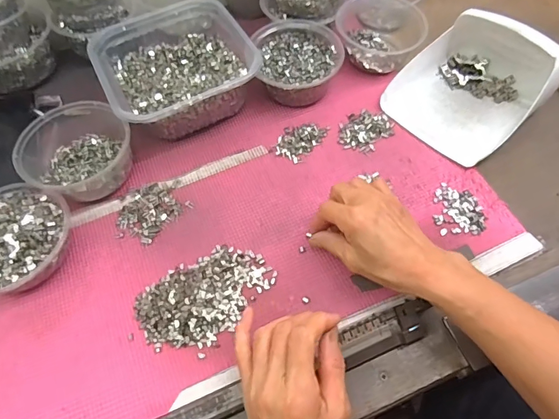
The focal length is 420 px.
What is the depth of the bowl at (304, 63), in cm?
53.5
